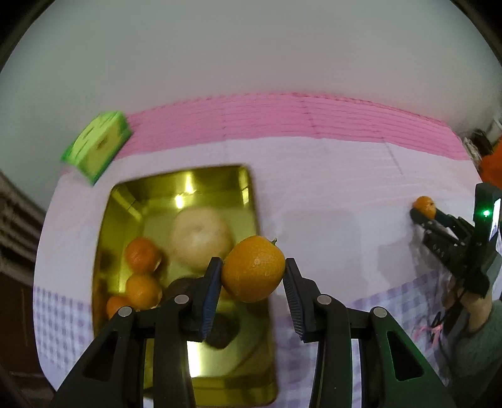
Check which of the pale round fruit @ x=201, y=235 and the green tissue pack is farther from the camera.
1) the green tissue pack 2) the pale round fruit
1
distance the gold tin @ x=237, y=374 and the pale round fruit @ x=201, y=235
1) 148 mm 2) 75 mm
1
